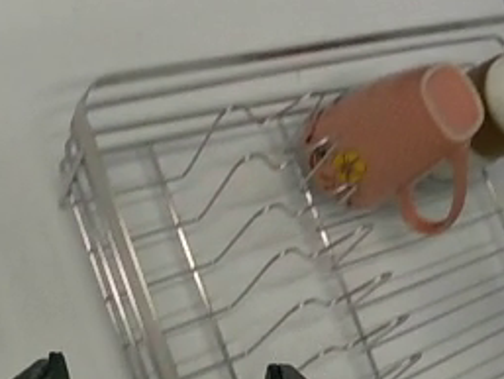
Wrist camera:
Prompt: With the gripper camera fixed, should the rack at pixel (469, 344) be shifted right or left to centre it horizontally?
A: right B: left
Response: B: left

Prompt: Regarding the picture, is the rack at pixel (469, 344) down or up from the pink handled mug at pixel (369, 144)?
A: down B: up
Response: A: down

Prompt: Is the pink handled mug at pixel (369, 144) more than 4 cm wide?
A: Yes B: No
Response: A: Yes

